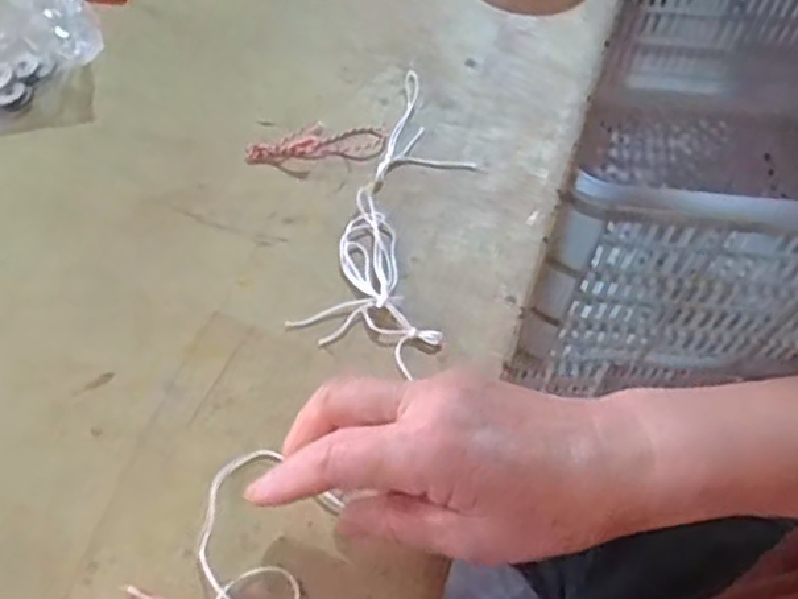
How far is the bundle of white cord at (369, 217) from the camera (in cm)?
44.5
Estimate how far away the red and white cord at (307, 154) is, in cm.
46.6
